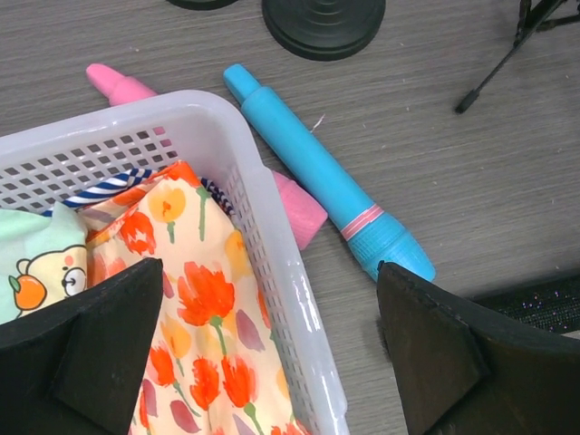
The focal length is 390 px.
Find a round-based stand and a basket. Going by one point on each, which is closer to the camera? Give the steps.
Round-based stand: at (324, 29), depth: about 33.9 cm
Basket: at (20, 171), depth: about 24.0 cm
Depths: 24.0 < 33.9
Closer: basket
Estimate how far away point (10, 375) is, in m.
0.06
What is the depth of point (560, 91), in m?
0.35
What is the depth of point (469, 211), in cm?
33.1
